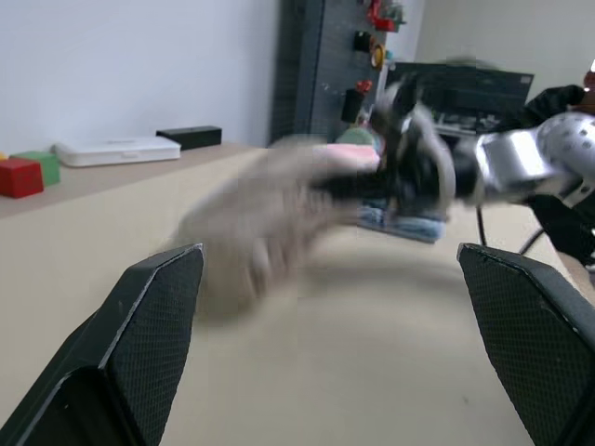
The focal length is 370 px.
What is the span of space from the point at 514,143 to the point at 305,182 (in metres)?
0.182

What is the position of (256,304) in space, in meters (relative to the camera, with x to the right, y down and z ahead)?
(-0.032, 0.061, 0.281)

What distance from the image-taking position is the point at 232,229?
26.9cm

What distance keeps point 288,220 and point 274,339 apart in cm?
9.3

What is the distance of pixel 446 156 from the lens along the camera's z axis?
298 millimetres

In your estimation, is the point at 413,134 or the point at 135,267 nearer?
the point at 135,267

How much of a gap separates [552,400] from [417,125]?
0.261 metres

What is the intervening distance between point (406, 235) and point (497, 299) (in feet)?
1.290

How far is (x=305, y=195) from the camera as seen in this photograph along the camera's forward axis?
304mm

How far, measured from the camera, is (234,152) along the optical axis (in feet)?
2.672

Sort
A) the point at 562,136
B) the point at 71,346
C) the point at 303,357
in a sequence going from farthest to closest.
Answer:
the point at 562,136, the point at 303,357, the point at 71,346

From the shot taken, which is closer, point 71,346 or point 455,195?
point 71,346

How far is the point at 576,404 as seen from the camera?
6.2cm

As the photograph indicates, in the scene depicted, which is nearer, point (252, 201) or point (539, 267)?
point (539, 267)

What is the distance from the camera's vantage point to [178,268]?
86 mm

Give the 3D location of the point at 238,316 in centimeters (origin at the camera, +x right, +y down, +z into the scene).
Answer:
(-4.3, 6.6, 26.5)

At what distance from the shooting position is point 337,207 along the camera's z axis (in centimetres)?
32.0

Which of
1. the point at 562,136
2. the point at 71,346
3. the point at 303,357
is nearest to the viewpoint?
the point at 71,346

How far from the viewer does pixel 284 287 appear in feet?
1.012

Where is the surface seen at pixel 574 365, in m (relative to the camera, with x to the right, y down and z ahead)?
(0.047, 0.024, 0.061)

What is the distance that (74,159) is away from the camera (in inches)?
22.96

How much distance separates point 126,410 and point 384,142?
0.287 meters

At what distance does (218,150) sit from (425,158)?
610 mm
